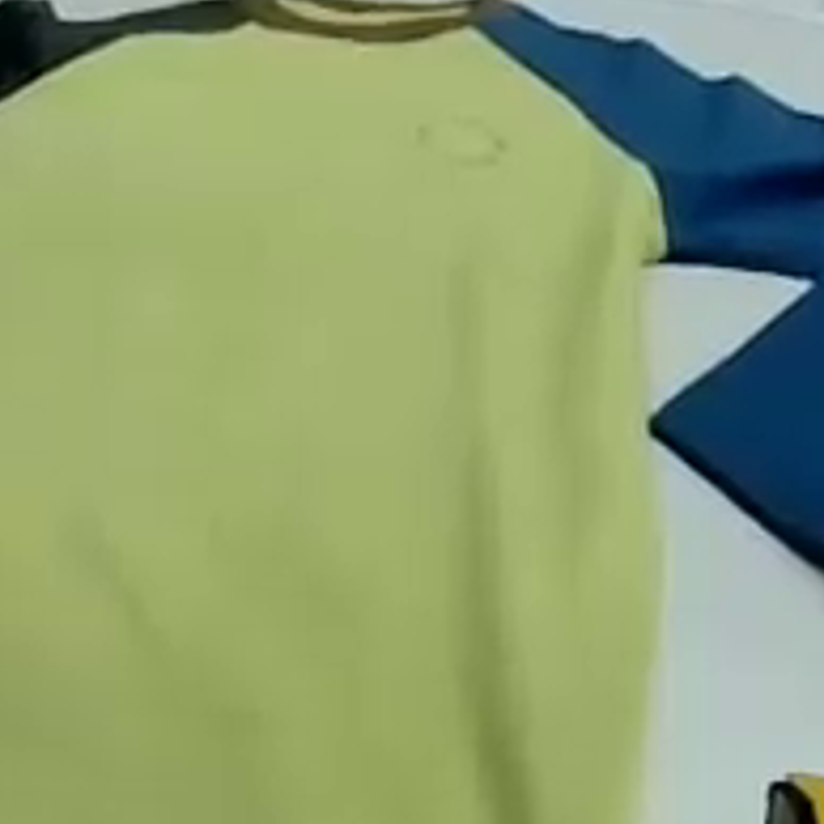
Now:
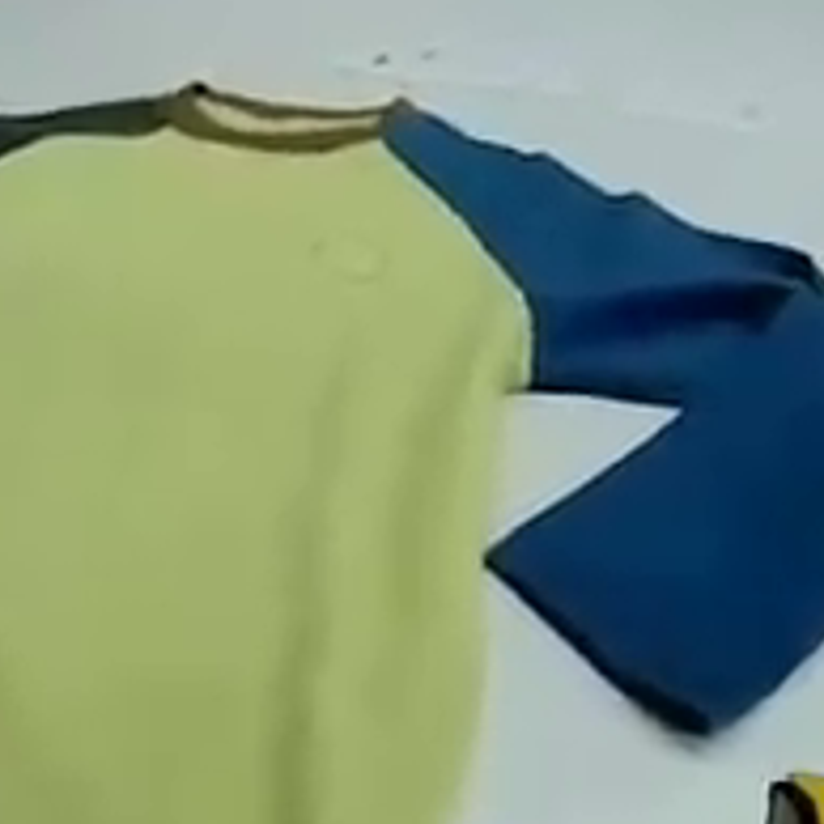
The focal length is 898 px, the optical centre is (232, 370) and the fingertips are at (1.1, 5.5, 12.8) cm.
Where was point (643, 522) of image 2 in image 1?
[795, 388]
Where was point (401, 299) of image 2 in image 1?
[520, 179]
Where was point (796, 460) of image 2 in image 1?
out of view
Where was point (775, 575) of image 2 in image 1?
out of view
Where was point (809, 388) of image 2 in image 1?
out of view
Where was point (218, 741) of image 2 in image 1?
[392, 629]
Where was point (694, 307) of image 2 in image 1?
[811, 183]
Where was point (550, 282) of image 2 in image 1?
[670, 157]
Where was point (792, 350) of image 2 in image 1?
out of view
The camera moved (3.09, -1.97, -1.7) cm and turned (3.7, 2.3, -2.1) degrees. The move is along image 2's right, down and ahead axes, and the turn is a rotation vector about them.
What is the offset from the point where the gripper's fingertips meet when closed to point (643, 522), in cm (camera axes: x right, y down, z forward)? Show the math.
Match in image 1: (795, 388)
Lens distortion: too large to triangulate
Depth by eye ≈ 24.8 cm
Right of the camera ≈ 12.4 cm
Down from the camera ≈ 4.6 cm
From the fingertips = (right, down, depth) - fingertips = (12.4, 4.6, 24.8) - (1.1, 5.5, 12.8) = (11.3, -0.9, 12.0) cm
Between the fingers? no
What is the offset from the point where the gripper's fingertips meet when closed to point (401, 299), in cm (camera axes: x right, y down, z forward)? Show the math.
Match in image 1: (520, 179)
Lens distortion: too large to triangulate
Depth by eye ≈ 34.2 cm
Right of the camera = (x - centre x) × depth / focal length = (401 - 232) × 34.2 / 898 = 6.4 cm
Down from the camera = (y - centre y) × depth / focal length = (299 - 370) × 34.2 / 898 = -2.7 cm
From the fingertips = (right, down, depth) - fingertips = (6.4, -2.7, 34.2) - (1.1, 5.5, 12.8) = (5.3, -8.2, 21.4) cm
Between the fingers? no
